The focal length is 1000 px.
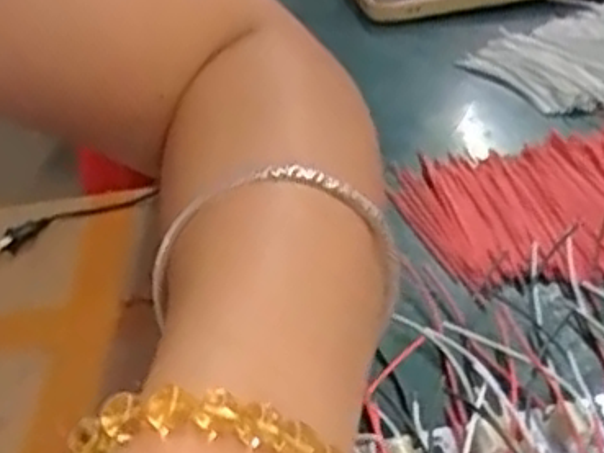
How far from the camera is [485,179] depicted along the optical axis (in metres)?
0.388

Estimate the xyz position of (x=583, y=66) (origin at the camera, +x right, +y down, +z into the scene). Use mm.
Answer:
(135, -77, 478)

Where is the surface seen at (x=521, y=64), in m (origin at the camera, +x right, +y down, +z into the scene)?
(0.107, -0.079, 0.487)

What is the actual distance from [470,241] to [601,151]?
0.078 m

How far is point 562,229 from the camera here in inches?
13.50

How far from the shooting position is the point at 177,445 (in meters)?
0.173

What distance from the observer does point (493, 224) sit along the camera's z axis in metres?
0.358

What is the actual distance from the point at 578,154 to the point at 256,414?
0.804 feet

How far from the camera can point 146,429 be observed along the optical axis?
17.4 centimetres

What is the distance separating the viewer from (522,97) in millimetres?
474

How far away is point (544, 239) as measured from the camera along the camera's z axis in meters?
0.341

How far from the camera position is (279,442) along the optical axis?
0.593ft

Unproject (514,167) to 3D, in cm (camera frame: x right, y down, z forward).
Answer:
(8.3, -2.3, 38.9)

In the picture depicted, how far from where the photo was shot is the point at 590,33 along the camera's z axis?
0.507 metres
